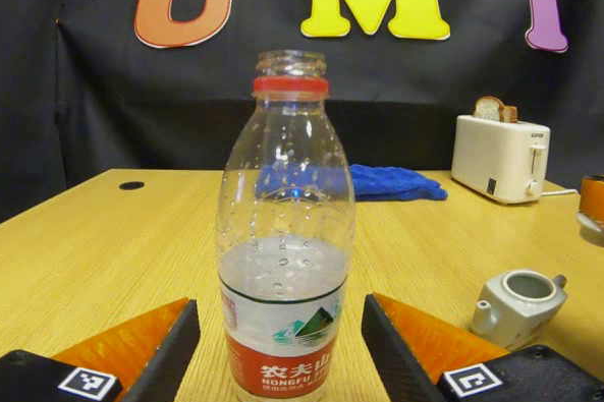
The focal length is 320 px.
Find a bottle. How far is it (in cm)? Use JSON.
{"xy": [284, 219], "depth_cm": 10.9}
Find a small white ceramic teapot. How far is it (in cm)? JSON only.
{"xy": [519, 300], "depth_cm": 15.3}
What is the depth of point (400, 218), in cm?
44.7
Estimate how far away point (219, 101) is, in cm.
69.4
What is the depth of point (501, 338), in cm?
15.4
